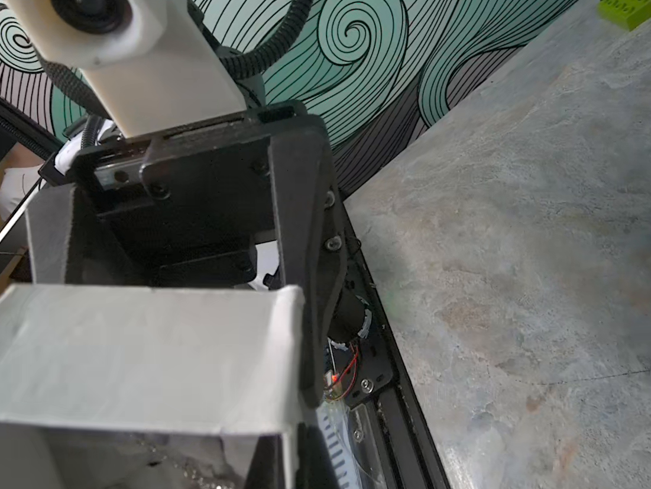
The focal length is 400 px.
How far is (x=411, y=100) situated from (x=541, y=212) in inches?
12.97

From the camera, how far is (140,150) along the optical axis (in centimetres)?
14.8

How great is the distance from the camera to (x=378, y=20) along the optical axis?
629 mm

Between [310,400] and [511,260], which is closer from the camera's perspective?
[310,400]

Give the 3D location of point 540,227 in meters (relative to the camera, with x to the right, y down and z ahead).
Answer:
(0.233, -0.020, 0.464)

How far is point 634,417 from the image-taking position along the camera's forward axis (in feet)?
1.083

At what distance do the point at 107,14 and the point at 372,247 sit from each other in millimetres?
541

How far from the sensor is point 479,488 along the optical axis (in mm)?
366

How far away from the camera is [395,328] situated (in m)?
0.508

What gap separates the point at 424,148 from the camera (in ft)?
2.187

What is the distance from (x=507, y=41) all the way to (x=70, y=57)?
75.5cm

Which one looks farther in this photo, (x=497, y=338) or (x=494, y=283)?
(x=494, y=283)

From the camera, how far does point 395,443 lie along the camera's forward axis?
428mm

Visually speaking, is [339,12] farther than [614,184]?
Yes

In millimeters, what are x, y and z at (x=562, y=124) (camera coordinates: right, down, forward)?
(291, -141, 522)

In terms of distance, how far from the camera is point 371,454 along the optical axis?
17.17 inches

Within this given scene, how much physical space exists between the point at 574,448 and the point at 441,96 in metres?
0.549

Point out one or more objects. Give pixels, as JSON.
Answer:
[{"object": "necklace", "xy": [203, 488]}]
